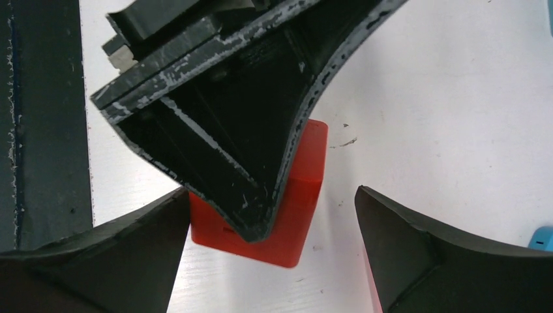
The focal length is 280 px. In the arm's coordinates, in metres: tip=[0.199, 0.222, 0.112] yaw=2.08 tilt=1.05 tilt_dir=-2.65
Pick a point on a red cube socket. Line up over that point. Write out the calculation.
Red cube socket: at (277, 251)
Where the gripper would land: (274, 192)
Error right in the picture: about 0.001 m
Error up in the picture: about -0.027 m
Picture right, in the arm's axes = (cos(yaw), sin(yaw)) = (cos(2.08), sin(2.08)) = (-0.487, 0.873)
Picture up, in the arm's axes = (-sin(yaw), cos(yaw)) = (-0.873, -0.487)
Move = error right * picture right + error up * picture up = 0.001 * (-0.487, 0.873) + (-0.027) * (-0.873, -0.487) = (0.023, 0.014) m
Goal = tip + move = (0.199, 0.222) + (0.023, 0.014) = (0.222, 0.236) m
Distance to move = sqrt(0.023^2 + 0.014^2) = 0.027 m
Already lined up (within 0.02 m)? 0.027 >= 0.02, so no
